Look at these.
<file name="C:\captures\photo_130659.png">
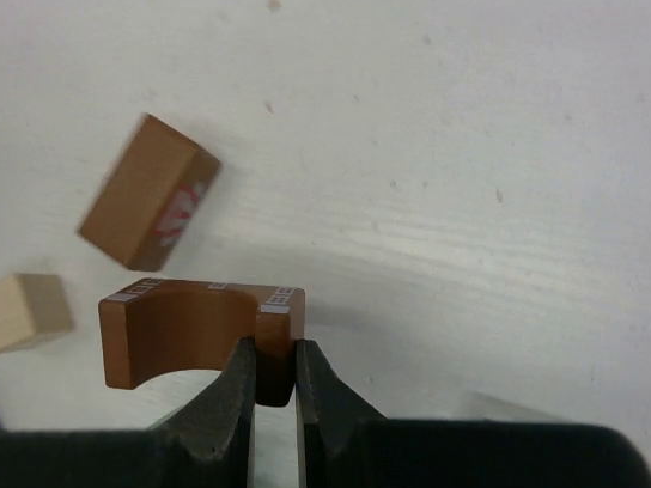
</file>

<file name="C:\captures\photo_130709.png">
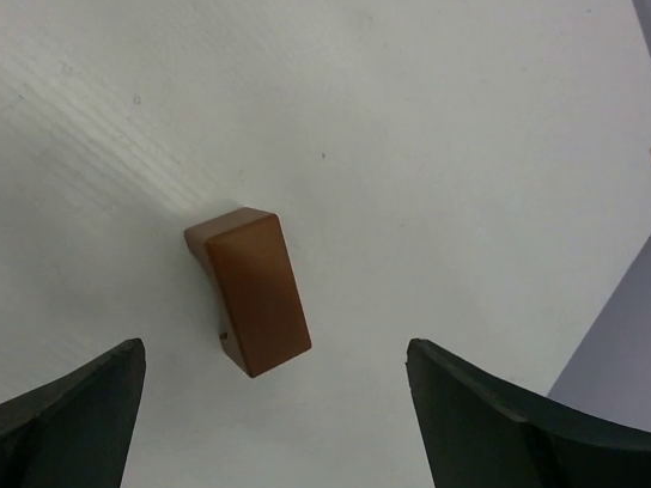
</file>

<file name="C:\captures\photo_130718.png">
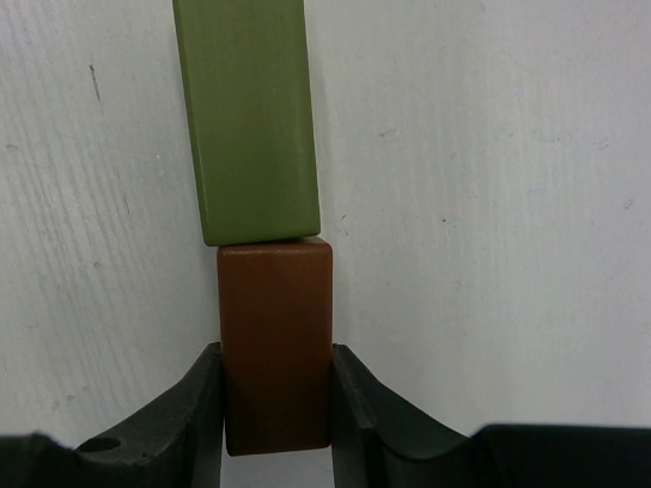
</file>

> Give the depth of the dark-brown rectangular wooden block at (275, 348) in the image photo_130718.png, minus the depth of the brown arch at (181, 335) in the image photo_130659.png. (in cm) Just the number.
-4
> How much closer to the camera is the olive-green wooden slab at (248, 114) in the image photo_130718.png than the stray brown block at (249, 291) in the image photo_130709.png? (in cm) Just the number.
6
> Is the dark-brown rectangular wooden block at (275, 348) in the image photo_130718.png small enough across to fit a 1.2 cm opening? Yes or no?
No
